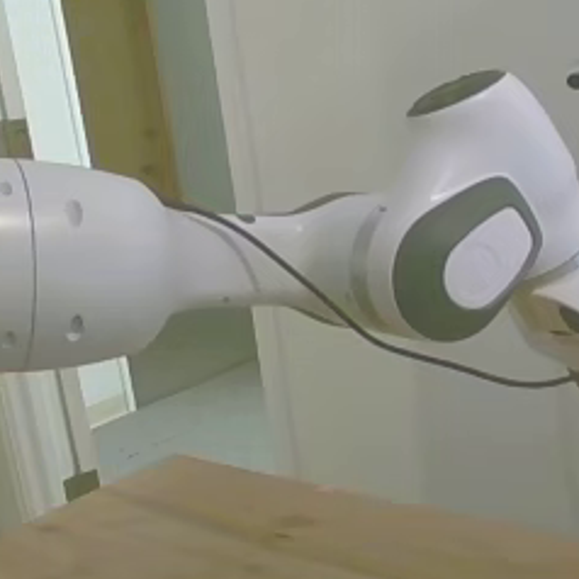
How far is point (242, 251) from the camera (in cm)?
62.2
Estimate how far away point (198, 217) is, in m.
0.607
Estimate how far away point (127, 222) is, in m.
0.464
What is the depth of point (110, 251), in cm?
45.6
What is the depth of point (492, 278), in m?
0.569
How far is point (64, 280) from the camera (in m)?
0.444
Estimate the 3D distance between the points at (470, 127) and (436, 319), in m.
0.118
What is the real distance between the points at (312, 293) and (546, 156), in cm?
17.6
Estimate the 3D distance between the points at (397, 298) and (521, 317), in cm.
13.8
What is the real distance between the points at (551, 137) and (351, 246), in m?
0.143
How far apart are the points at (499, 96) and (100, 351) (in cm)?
28.6
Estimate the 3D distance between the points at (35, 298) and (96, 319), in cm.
3.2
